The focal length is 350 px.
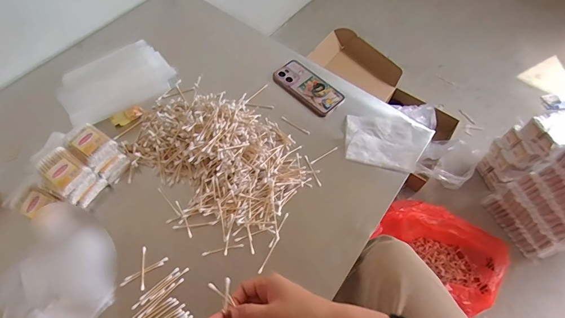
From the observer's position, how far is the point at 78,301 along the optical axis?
52.9 centimetres

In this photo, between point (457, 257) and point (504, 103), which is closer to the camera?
point (457, 257)

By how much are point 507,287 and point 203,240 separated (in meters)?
0.924

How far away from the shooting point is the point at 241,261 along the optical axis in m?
0.582

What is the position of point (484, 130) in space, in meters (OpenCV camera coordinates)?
(0.765, -0.108, 1.316)

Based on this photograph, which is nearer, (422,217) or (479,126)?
(422,217)

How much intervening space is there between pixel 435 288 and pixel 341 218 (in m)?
0.194

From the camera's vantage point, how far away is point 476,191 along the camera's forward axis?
117.7 cm

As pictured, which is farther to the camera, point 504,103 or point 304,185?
point 504,103

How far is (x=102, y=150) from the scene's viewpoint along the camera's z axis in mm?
576

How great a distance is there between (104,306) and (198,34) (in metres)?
0.657

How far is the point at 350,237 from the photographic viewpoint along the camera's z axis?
0.639m

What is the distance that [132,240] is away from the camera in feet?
1.929

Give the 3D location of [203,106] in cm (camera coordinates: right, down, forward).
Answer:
(-15.2, -10.0, 66.4)

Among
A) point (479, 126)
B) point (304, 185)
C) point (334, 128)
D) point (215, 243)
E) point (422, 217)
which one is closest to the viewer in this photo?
point (215, 243)

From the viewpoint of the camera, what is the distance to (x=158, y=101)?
28.73 inches

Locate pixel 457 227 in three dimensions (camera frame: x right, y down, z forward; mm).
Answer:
(494, 193, 978)

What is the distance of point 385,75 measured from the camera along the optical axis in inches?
50.85

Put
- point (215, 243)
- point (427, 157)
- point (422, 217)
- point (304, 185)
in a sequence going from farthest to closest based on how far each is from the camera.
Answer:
point (427, 157) > point (422, 217) > point (304, 185) > point (215, 243)

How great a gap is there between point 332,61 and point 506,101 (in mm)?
704

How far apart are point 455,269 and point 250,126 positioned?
77.5cm

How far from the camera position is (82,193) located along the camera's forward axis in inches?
22.49

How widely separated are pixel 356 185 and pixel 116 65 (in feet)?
1.782
